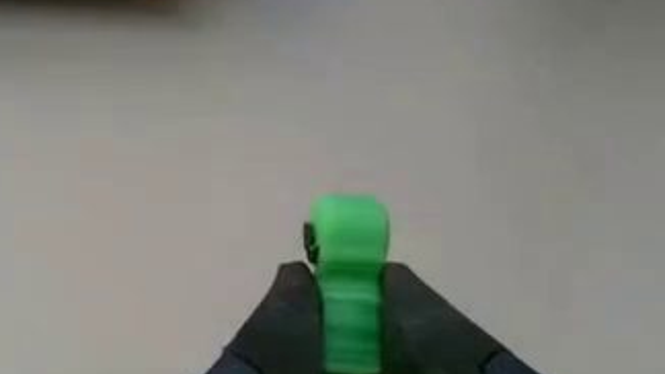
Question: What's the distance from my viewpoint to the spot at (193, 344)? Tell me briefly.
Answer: From where the picture was taken, the spot at (193, 344) is about 223 mm away.

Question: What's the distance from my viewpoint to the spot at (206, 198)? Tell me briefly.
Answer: From where the picture was taken, the spot at (206, 198) is about 214 mm away.

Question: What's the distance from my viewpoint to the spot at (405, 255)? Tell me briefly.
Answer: From where the picture was taken, the spot at (405, 255) is about 201 mm away.

